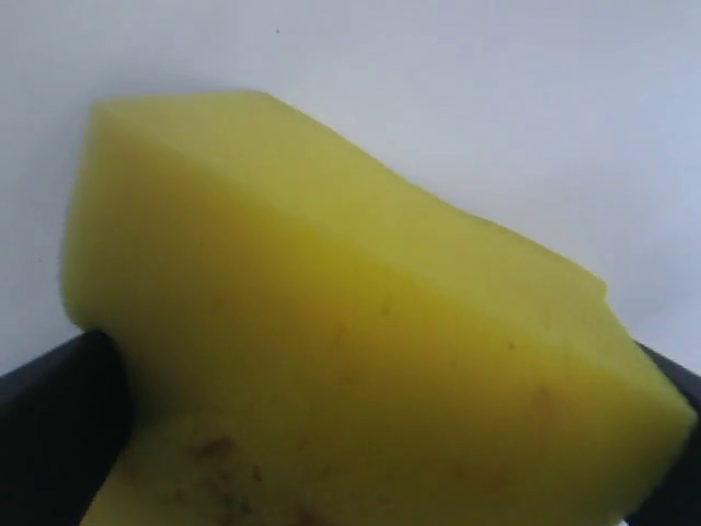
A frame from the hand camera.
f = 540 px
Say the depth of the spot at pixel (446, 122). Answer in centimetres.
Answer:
roughly 13.6 cm
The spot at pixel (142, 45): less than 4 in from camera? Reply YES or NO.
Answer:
NO
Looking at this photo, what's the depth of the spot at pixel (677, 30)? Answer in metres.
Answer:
roughly 0.121 m
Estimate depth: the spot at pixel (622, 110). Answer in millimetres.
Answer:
roughly 127 mm
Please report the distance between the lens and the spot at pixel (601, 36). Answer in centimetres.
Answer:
roughly 12.4 cm
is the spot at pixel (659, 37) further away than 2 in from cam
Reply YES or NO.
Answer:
YES
